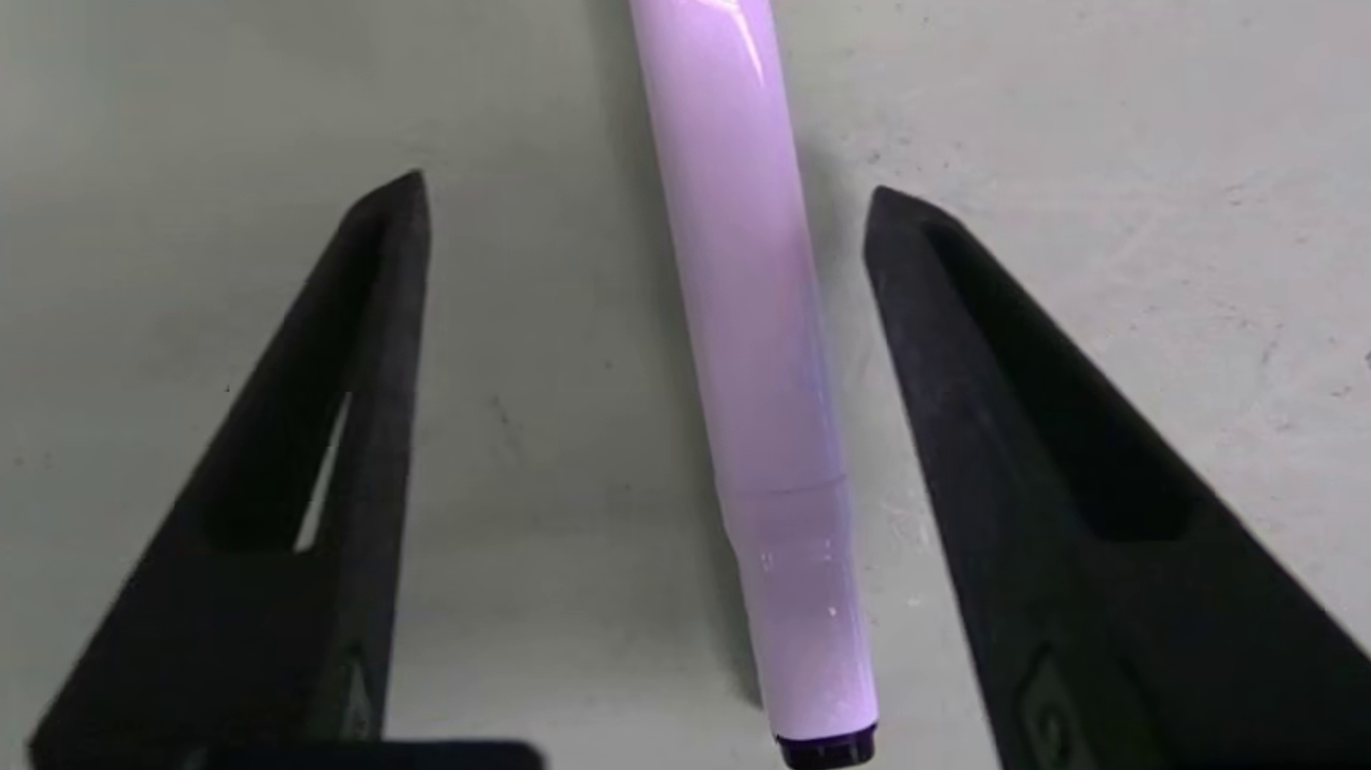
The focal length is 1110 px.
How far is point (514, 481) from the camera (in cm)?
14.4
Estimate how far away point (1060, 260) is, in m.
0.14
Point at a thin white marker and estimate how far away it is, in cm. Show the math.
Pixel: (740, 190)
Edge pixels: (666, 202), (799, 180)
Size in pixels = √((799 − 666)² + (202 − 180)²) = 135 px
Actual size ≈ 1.6 cm
Depth = focal length × actual size / size in pixels = 1110 × 1.6 / 135 = 13.2 cm
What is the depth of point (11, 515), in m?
0.14
